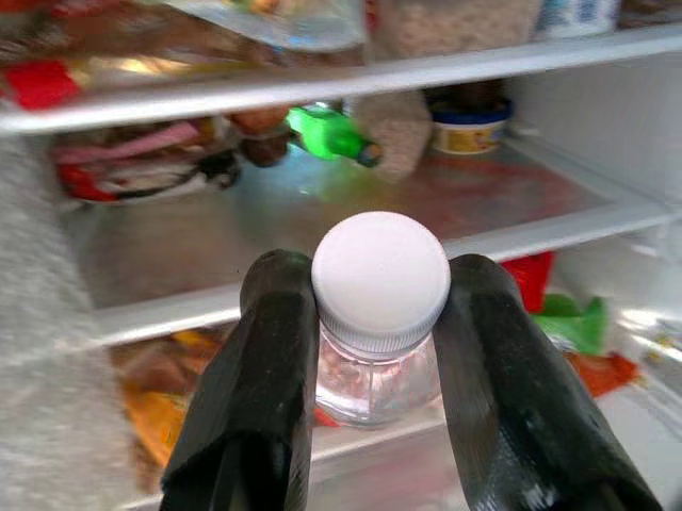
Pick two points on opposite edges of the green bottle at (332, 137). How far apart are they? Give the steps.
True span ≈ 6.2 cm
Opposite edges: (322, 159), (344, 115)
Apparent span = sqrt((344 - 322)^2 + (159 - 115)^2) = 49 px
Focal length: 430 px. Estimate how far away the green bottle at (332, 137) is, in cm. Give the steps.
Depth = focal length * true span / apparent span = 430 * 6.2 / 49 = 54.4 cm
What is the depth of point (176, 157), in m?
0.480
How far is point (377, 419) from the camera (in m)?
0.128
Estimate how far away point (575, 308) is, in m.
0.421
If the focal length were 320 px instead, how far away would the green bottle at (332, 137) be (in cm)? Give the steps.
Depth = focal length * true span / apparent span = 320 * 6.2 / 49 = 40.5 cm
